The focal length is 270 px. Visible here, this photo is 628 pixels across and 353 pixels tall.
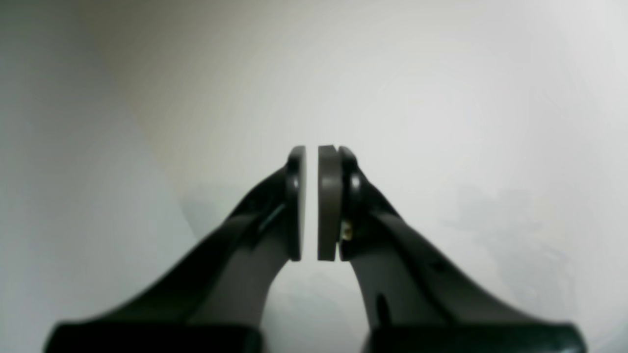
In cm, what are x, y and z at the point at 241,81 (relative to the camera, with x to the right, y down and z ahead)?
(-13.4, -16.9, 45.8)

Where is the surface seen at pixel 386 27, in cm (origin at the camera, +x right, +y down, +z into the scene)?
(10.6, -23.9, 41.7)

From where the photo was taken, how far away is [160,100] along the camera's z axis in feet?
1.577

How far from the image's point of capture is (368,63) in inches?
16.92

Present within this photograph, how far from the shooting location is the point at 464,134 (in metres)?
0.423

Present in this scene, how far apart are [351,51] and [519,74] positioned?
10.25 inches

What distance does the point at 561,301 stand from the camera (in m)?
0.460

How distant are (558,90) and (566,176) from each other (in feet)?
0.439

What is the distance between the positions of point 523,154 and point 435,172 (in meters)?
0.134

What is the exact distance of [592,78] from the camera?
1.280ft

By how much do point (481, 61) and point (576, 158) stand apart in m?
0.211

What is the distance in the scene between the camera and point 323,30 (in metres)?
0.429

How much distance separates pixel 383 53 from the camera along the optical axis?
1.392ft

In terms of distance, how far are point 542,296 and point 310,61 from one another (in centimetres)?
57.1

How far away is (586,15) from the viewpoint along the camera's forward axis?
0.381 m

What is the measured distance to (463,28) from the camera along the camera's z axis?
1.325 ft

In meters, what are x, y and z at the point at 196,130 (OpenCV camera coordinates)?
(-0.221, -0.089, 0.482)

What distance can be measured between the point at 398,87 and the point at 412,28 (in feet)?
0.295
